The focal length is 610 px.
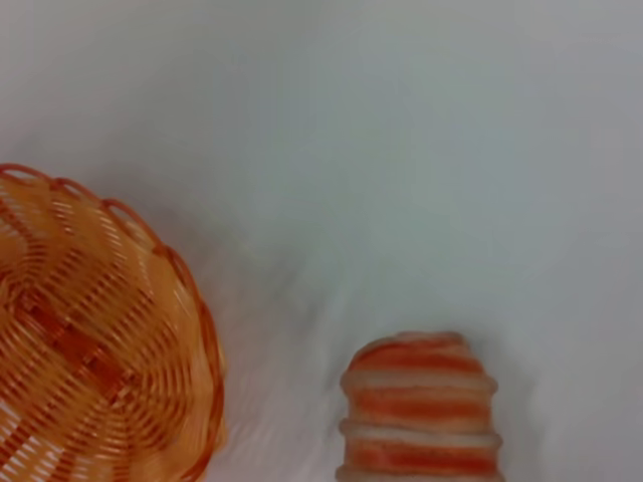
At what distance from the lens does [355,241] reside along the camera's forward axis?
0.293 metres

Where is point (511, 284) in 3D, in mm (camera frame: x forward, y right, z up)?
(275, 83, -19)

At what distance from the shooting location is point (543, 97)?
0.977 ft

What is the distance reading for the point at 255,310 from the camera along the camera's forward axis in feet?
0.958

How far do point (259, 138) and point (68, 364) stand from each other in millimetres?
144

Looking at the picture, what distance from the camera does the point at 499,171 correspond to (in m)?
0.291

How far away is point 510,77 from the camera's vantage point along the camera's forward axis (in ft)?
0.996

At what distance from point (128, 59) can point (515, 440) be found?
0.922 feet

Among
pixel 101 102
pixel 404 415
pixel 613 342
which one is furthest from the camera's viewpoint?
pixel 101 102

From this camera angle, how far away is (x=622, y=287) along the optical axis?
0.266 meters

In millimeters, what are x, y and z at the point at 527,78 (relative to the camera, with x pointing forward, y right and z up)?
(302, 98, 81)

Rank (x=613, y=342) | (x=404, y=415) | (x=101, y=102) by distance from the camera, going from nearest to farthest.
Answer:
(x=404, y=415) < (x=613, y=342) < (x=101, y=102)

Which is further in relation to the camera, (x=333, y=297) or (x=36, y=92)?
(x=36, y=92)

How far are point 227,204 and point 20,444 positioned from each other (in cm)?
14.5

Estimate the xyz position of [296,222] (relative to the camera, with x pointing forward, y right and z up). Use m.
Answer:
(0.301, -0.015, 0.010)

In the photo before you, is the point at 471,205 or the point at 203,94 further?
the point at 203,94

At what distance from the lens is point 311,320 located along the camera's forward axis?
0.286m

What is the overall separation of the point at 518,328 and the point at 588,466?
0.060 metres

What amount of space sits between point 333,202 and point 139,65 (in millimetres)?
141

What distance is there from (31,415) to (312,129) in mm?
192

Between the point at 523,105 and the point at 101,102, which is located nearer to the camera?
the point at 523,105

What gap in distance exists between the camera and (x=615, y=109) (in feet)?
0.951

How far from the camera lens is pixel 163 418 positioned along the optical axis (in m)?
0.273
